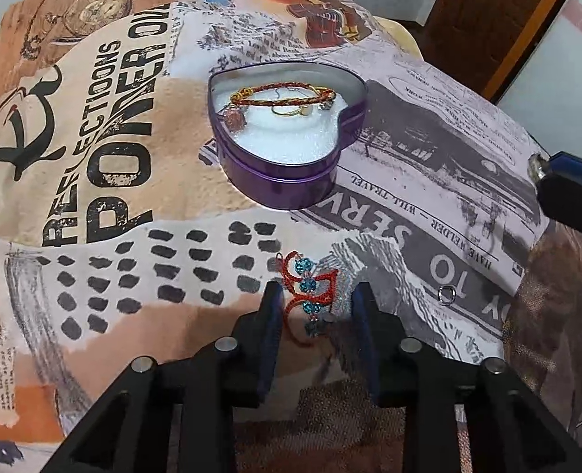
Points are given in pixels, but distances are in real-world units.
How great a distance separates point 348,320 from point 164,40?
268mm

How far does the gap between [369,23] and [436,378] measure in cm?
42.3

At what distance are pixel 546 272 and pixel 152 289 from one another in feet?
0.727

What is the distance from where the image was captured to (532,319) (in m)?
0.116

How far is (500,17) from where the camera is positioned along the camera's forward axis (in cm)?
94.0

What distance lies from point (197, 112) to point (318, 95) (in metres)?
0.080

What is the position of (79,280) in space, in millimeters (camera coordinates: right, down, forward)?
(-98, 22, 103)

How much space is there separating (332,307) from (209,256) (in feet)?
0.201

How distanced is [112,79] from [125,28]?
0.261 feet

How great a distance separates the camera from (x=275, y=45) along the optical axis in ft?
0.747

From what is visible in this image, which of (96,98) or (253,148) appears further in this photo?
(96,98)

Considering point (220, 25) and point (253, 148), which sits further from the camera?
point (220, 25)

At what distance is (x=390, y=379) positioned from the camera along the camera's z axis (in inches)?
2.54

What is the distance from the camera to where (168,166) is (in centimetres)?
15.4

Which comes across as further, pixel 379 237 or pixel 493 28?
pixel 493 28

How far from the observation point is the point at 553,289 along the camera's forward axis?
12.3cm

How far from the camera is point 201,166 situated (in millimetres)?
159

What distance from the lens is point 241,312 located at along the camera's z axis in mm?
119

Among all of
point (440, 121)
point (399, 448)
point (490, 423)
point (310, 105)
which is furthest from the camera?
point (440, 121)

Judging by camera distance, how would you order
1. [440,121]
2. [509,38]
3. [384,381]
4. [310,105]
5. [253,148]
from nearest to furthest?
[384,381] → [253,148] → [310,105] → [440,121] → [509,38]

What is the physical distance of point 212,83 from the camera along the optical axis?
153 millimetres

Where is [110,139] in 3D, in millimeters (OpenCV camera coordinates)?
(-109, -55, 137)

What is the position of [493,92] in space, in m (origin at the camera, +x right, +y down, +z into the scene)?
(0.827, -0.592, 0.844)
